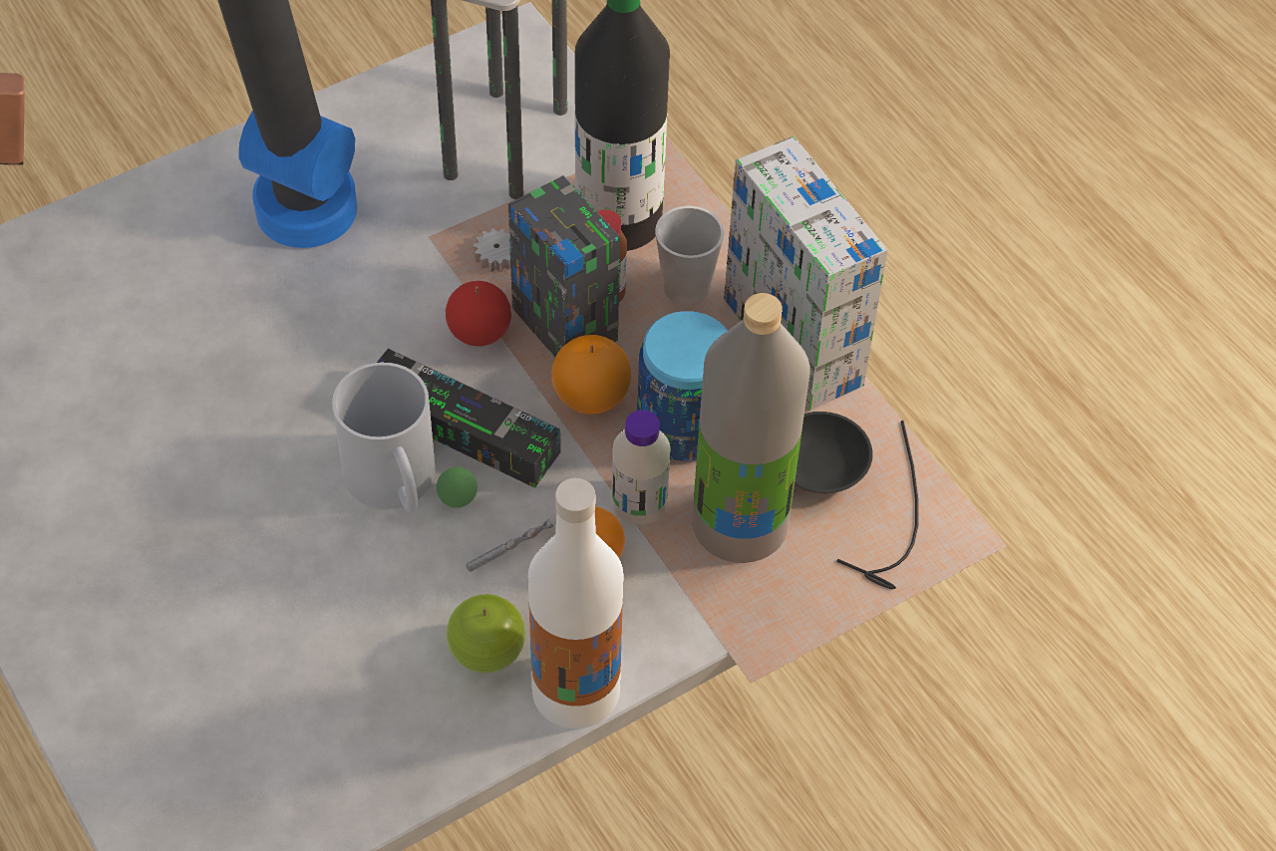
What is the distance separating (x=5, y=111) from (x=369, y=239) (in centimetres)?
63.9

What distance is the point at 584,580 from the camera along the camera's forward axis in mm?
1708

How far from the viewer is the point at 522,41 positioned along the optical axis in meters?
2.361

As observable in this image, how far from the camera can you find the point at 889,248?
10.048 ft

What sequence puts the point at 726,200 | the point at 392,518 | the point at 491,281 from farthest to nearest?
the point at 726,200
the point at 491,281
the point at 392,518

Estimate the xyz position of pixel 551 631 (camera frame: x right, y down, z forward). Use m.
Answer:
(-0.069, 0.164, 1.752)

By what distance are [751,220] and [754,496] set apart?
11.04 inches

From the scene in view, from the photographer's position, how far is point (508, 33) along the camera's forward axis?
204.0cm

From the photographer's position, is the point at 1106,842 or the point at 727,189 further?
the point at 727,189

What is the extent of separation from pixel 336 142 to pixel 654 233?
1.076 feet

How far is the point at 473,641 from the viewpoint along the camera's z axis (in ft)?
6.101

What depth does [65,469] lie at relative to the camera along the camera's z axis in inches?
79.55

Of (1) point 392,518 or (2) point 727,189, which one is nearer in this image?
(1) point 392,518

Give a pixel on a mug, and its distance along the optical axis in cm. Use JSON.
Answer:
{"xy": [385, 413], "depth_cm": 202.1}

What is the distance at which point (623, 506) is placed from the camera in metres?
1.982

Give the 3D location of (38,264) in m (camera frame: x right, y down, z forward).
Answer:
(-0.592, -0.159, 2.164)

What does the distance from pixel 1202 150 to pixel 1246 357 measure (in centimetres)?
37.9

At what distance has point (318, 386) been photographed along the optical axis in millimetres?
2083
